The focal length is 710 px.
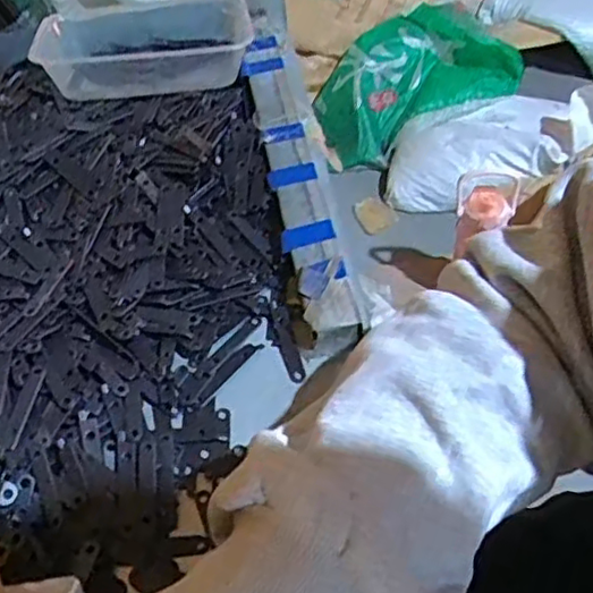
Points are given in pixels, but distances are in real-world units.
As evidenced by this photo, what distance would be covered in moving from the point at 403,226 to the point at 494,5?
738mm

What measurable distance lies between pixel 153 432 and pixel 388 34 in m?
1.607

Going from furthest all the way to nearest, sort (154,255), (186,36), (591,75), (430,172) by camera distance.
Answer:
1. (591,75)
2. (430,172)
3. (186,36)
4. (154,255)

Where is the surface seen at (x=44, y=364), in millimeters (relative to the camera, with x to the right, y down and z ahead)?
(-138, 37, 391)

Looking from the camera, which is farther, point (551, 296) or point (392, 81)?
point (392, 81)

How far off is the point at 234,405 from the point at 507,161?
1318 mm

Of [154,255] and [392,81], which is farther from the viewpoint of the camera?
[392,81]

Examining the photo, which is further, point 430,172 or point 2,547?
point 430,172

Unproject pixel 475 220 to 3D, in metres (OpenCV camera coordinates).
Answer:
(0.321, -0.136, 1.277)

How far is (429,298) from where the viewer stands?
0.353m

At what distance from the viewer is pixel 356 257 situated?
1.558 metres

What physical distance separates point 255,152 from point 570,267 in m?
0.257

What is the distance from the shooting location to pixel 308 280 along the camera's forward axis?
1.349ft

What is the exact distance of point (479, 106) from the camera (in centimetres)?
168.6

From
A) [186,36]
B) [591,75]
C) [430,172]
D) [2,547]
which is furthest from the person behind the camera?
[591,75]

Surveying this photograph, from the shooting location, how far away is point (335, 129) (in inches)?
71.65

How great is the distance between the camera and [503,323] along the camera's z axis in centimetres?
32.1

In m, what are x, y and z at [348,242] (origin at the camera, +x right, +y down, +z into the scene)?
(0.116, -0.121, 1.583)

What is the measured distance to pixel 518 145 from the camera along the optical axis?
156.1 cm

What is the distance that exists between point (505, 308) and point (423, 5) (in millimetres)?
1703

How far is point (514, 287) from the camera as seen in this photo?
32.5 centimetres

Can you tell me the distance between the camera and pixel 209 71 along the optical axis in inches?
21.70

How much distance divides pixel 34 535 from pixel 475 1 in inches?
77.64
